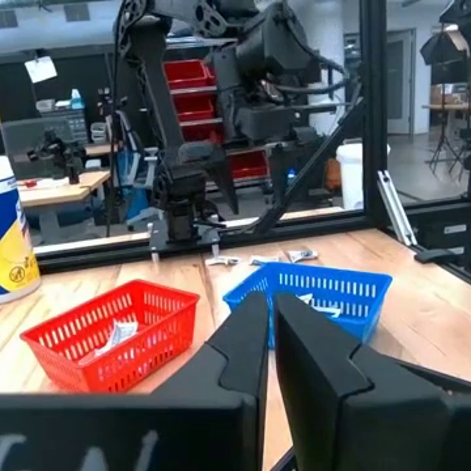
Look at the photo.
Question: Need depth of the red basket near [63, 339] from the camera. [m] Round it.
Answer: Approx. 0.44 meters.

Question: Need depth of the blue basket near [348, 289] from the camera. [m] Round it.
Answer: Approx. 0.48 meters.

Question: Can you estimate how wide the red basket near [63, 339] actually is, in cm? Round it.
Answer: Approx. 16 centimeters.

